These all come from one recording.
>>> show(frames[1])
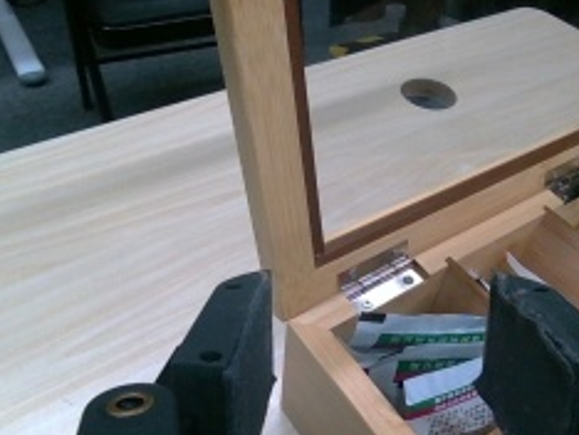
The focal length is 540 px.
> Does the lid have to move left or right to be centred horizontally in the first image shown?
left
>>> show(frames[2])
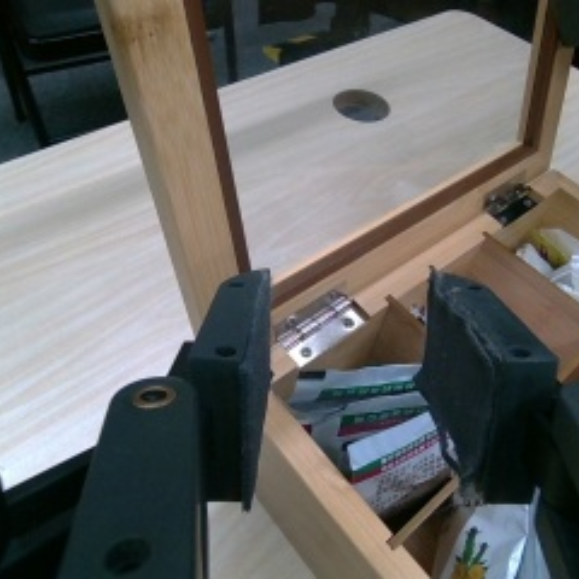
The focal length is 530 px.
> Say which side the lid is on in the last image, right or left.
right
